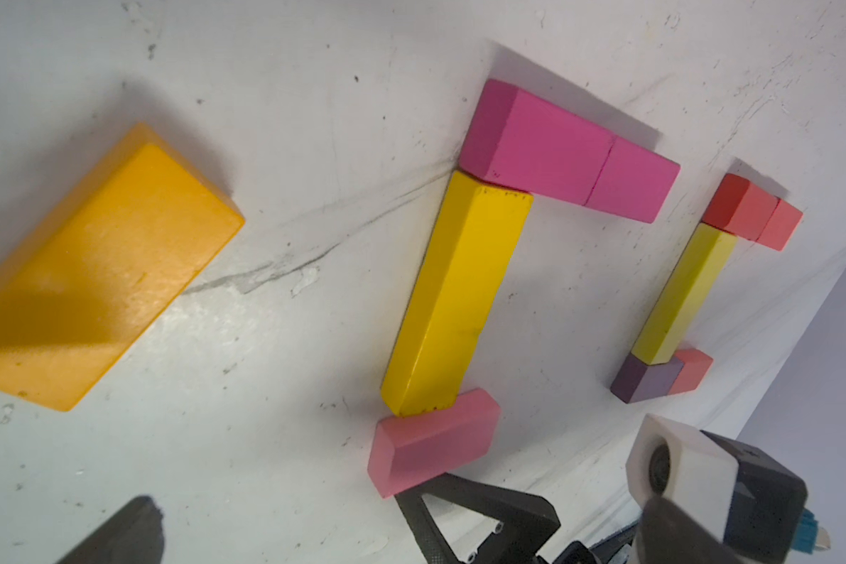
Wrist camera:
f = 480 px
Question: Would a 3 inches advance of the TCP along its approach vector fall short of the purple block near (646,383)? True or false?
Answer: true

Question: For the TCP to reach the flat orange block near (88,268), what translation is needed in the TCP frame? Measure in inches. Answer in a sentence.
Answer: In gripper coordinates, the offset from the fingertips to the flat orange block near (88,268) is 2.6 inches to the left, 1.6 inches up and 1.1 inches forward.

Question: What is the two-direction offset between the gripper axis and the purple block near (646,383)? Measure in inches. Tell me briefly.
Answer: Move 6.3 inches to the right and 5.0 inches down.

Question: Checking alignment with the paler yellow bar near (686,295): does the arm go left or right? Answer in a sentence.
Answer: The paler yellow bar near (686,295) is positioned to the gripper's right.

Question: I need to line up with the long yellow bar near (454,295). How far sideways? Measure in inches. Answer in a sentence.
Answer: For the fingers to line up with the long yellow bar near (454,295), the hand should shift 0.7 inches to the right.

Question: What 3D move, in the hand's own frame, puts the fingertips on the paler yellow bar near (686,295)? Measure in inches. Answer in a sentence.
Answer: It's 6.7 inches to the right, 2.5 inches down and 7.3 inches forward.

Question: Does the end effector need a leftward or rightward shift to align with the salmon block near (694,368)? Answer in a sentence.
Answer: Relative to my fingers, the salmon block near (694,368) is on my right.

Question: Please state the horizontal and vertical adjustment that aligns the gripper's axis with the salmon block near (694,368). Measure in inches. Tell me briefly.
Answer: You'd move 8.4 inches to the right and 5.6 inches down.

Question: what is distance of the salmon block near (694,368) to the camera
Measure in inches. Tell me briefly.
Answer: The salmon block near (694,368) sits 13.9 inches from the camera.

